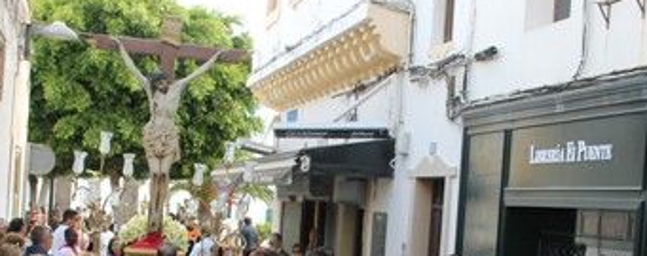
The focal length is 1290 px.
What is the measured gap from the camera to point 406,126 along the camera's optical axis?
16.1 metres

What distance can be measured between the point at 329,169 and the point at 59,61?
23.8 m

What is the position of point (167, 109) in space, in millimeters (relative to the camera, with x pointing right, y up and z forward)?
(-2024, 248, 16928)

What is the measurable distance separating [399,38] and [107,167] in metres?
25.7

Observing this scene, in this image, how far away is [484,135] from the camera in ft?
42.5

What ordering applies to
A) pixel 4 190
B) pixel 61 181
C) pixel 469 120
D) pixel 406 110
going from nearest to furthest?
pixel 469 120
pixel 406 110
pixel 4 190
pixel 61 181

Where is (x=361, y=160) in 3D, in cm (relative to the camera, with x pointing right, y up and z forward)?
(49, -41, 1661)

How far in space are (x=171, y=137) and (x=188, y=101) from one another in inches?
902

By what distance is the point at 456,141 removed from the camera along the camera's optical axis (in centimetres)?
1418

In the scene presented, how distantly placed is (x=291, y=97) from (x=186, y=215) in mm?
5865

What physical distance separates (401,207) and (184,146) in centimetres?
2465

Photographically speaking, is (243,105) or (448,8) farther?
(243,105)

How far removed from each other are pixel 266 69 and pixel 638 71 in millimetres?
14939

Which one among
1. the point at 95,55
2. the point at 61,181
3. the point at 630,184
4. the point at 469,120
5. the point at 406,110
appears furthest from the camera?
the point at 61,181

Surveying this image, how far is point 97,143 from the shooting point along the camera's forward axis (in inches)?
1521

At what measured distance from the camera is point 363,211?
19071mm

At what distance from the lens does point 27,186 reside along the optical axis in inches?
1129

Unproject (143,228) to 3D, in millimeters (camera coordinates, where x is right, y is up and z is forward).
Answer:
(-2214, -1236, 16015)

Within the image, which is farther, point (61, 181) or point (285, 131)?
point (61, 181)

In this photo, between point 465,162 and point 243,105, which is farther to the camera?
point 243,105

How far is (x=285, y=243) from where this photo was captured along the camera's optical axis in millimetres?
25708

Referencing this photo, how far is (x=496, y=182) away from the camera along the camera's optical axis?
41.1ft

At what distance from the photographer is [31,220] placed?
21446mm
